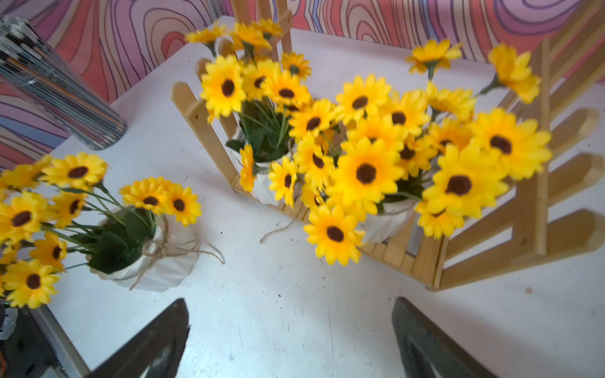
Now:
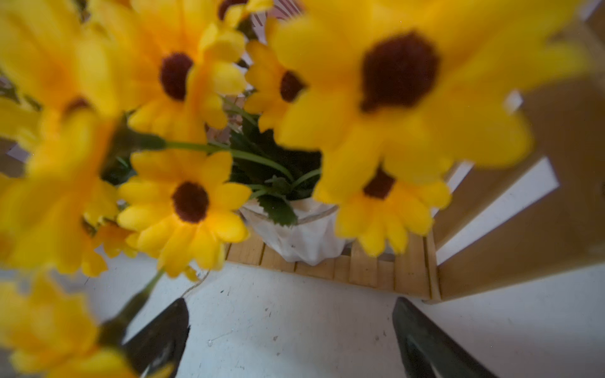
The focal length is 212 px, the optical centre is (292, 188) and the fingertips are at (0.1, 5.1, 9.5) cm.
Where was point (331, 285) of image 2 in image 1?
[367, 259]
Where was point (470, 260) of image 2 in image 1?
[464, 267]
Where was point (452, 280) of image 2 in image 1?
[449, 278]
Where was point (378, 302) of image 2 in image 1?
[397, 279]
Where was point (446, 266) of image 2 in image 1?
[448, 270]
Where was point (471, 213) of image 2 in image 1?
[471, 243]
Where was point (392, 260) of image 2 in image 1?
[414, 257]
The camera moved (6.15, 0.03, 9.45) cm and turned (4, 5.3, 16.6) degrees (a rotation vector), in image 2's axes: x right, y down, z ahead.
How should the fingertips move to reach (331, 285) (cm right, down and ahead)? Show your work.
In image 1: (367, 259)
Lens distortion: small
Corrected for the turn = (367, 259) rotated by (-4, -5.3, -16.6) degrees = (366, 251)
Shift in x = 366 − 331 = 35 px
Pixels from centre = 366 − 292 = 74 px
Depth = (focal length × move right − pixels from centre × move ahead) ÷ shift = (212 × 6.15 − 74 × 9.45) ÷ 35 = (1303.8 − 699.3) ÷ 35 = 604.5 ÷ 35 = 17.3 cm
Right of the camera ≈ 3.1 cm
Down from the camera ≈ 7.3 cm
Offset = (right, down, depth) − fingertips = (3.1, 7.3, 17.3) − (0.1, 5.1, 9.5) = (3.0, 2.2, 7.8) cm
Between the fingers? no
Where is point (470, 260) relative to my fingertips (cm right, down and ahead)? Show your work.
In image 1: (464, 267)
Lens distortion: small, but non-square pixels can throw off triangulation
Estimated depth ≈ 11.1 cm
Right of the camera ≈ 9.4 cm
Down from the camera ≈ 3.5 cm
Offset = (right, down, depth) − fingertips = (9.4, 3.5, 11.1) − (0.1, 5.1, 9.5) = (9.3, -1.6, 1.6) cm
Between the fingers? no
